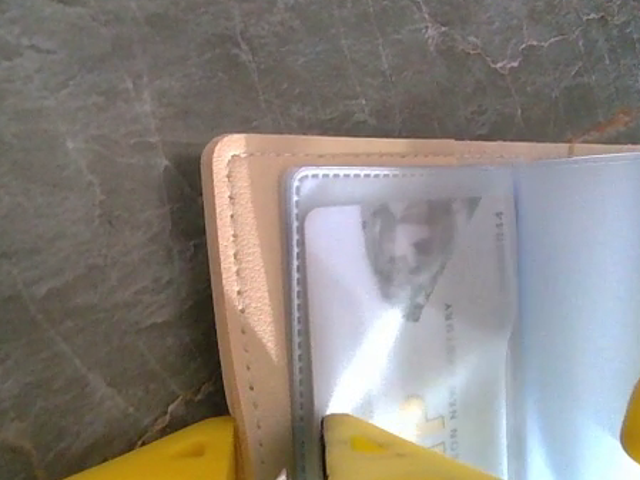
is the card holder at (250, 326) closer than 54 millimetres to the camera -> no
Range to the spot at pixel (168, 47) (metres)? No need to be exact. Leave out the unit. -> 0.09
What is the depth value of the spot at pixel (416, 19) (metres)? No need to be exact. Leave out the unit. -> 0.13
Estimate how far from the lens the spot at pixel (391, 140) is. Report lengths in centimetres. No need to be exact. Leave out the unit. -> 11
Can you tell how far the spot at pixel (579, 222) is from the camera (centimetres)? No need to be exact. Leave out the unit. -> 13
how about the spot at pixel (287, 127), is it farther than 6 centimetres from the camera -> yes
